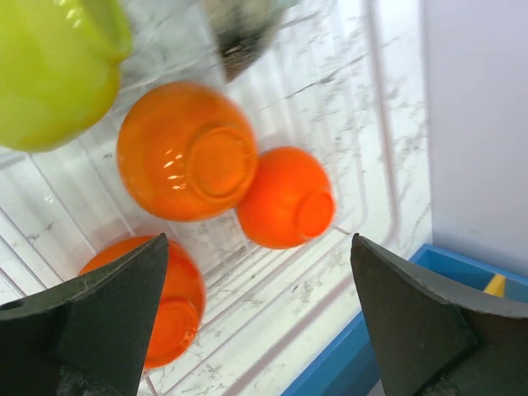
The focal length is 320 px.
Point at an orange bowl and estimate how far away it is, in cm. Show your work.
Pixel: (286, 209)
Edges: (269, 247), (311, 155)
Size in pixels = sqrt((311 - 269)^2 + (247 - 155)^2) = 101 px
Physical size ≈ 10.0 cm
Distance = focal length * physical size / size in pixels = 320 * 10.0 / 101 = 31.7 cm
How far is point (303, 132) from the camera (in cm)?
37.8
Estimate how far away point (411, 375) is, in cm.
9.1
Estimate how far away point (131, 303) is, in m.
0.107
